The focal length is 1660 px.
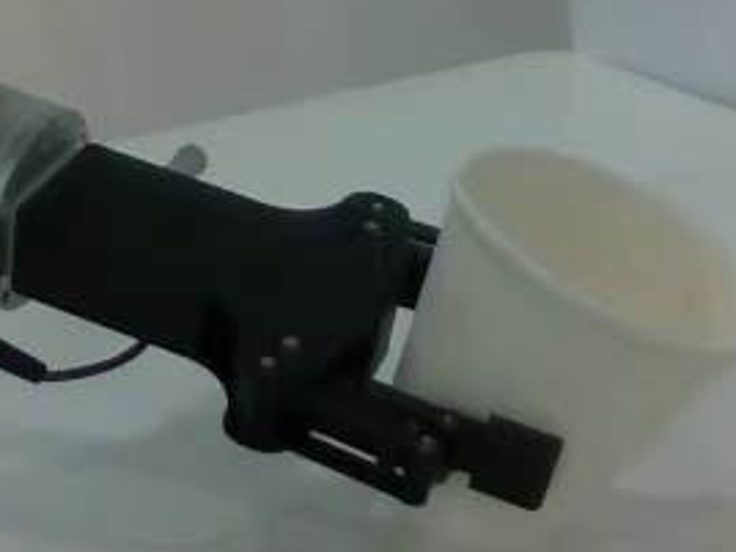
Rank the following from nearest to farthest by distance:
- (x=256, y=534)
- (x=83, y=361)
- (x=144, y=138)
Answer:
(x=256, y=534), (x=83, y=361), (x=144, y=138)

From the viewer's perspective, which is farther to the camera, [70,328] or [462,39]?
[462,39]

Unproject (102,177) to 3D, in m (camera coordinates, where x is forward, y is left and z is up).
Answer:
(0.400, 0.064, 0.024)

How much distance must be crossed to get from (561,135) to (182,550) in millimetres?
348

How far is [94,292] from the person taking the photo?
1.299ft

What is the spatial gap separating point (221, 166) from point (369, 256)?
0.389 m

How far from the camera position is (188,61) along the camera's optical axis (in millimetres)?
1912

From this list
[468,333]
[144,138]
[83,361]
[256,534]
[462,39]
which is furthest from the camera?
[462,39]

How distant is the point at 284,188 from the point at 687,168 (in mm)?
172

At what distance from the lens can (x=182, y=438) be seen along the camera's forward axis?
1.723ft

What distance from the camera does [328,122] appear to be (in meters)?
0.808

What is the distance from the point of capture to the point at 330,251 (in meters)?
0.384

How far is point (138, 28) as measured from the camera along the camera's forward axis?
80.56 inches

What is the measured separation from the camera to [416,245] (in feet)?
1.297

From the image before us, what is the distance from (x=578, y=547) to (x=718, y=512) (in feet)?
0.136

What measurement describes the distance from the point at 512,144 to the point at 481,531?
0.324 meters

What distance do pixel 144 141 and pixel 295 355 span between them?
0.462 meters

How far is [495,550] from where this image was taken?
44.7 centimetres

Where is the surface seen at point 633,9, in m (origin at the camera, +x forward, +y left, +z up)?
(0.801, -0.126, 0.127)

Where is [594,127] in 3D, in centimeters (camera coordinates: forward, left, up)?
(75.7, -10.2, 6.7)

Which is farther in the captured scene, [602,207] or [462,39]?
[462,39]

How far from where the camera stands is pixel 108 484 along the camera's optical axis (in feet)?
1.645

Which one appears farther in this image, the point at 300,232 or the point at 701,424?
the point at 701,424
